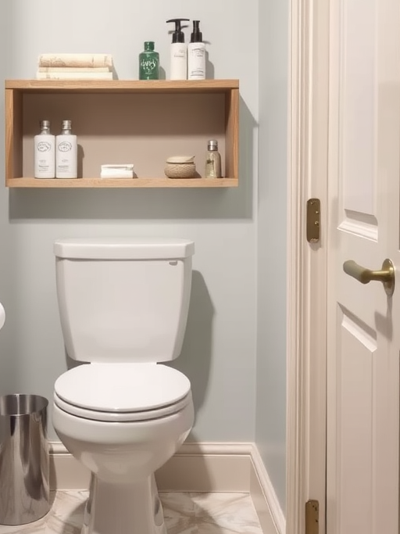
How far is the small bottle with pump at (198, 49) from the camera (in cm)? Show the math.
Opposite edges: (197, 19), (197, 80)
Physical span ~ 18.2 cm
Apparent span = 80 - 19 = 61 px
Focal length ~ 700 px
Distance = focal length * physical span / apparent span = 700 * 18.2 / 61 = 208.9 cm
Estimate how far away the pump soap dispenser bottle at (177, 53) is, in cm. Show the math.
Opposite edges: (177, 18), (177, 80)
Physical span ~ 19.0 cm
Apparent span = 80 - 18 = 62 px
Distance = focal length * physical span / apparent span = 700 * 19.0 / 62 = 214.5 cm
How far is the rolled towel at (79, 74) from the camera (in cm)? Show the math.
Opposite edges: (36, 74), (113, 74)
Physical span ~ 23.4 cm
Apparent span = 113 - 36 = 77 px
Distance = focal length * physical span / apparent span = 700 * 23.4 / 77 = 212.7 cm
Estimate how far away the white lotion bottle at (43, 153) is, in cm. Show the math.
Opposite edges: (44, 119), (44, 179)
Physical span ~ 18.3 cm
Apparent span = 179 - 119 = 60 px
Distance = focal length * physical span / apparent span = 700 * 18.3 / 60 = 213.5 cm
